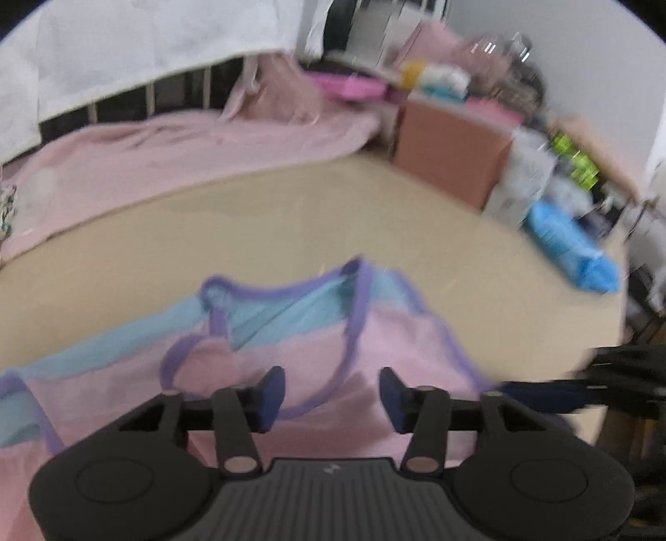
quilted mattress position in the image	can't see any quilted mattress
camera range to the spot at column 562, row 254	32.9 centimeters
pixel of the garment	column 291, row 333
